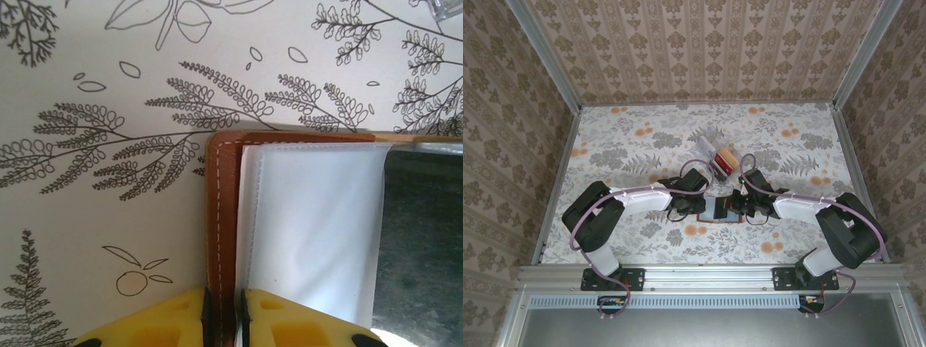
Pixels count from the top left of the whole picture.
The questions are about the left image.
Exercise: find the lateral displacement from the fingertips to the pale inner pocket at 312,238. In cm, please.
2.8 right

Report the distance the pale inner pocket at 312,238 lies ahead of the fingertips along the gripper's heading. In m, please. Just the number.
0.014

